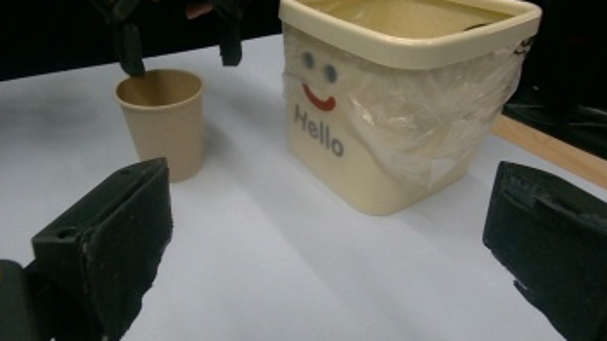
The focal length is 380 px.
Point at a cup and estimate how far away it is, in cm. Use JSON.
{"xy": [165, 125], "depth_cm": 29.6}
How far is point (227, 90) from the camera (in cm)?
49.0
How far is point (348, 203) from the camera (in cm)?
32.2
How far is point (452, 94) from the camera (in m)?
0.25
